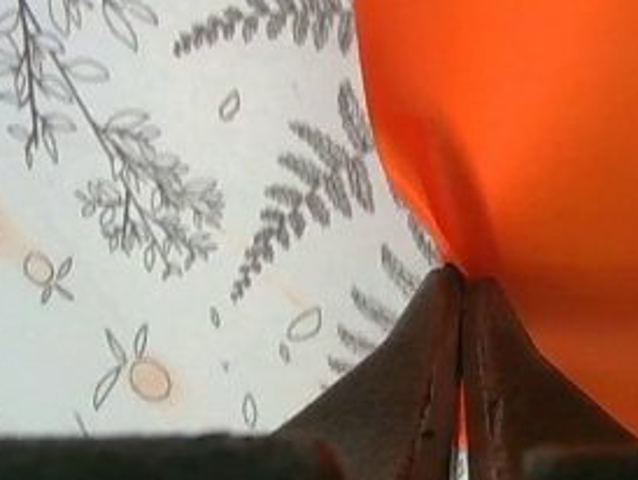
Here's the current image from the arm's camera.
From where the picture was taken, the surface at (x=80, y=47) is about fifteen centimetres away.
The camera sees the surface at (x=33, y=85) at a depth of sixteen centimetres.
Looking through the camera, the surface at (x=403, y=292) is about fifteen centimetres away.
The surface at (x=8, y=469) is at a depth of four centimetres.
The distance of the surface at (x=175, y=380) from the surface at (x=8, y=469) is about fourteen centimetres.
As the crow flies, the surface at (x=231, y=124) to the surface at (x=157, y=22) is two centimetres.
